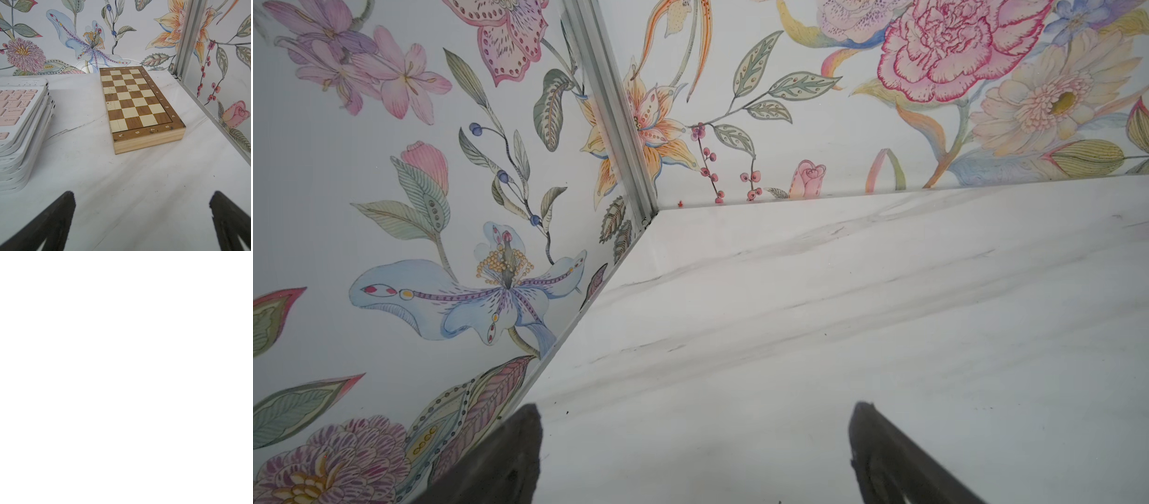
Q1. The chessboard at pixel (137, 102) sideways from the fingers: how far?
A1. Left by 1.2 cm.

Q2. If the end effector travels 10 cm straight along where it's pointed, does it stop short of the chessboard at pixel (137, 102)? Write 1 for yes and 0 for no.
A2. 1

